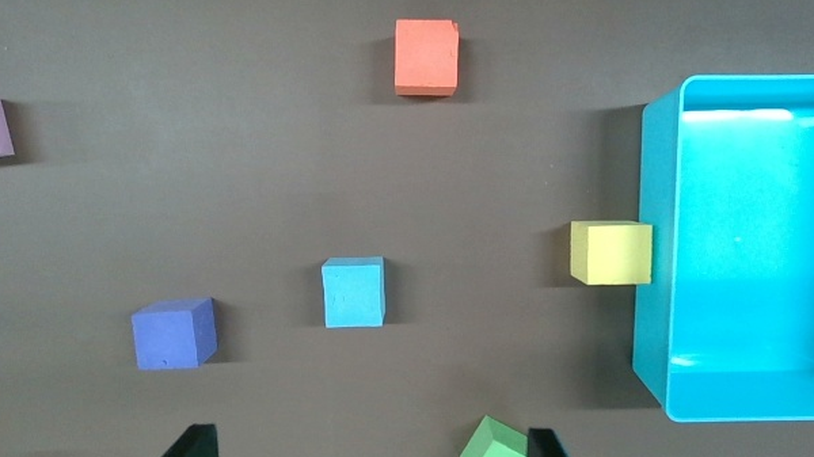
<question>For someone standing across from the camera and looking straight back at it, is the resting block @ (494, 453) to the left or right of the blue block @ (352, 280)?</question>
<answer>left</answer>
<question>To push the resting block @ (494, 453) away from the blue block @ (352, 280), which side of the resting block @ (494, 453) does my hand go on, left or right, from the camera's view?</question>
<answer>left</answer>
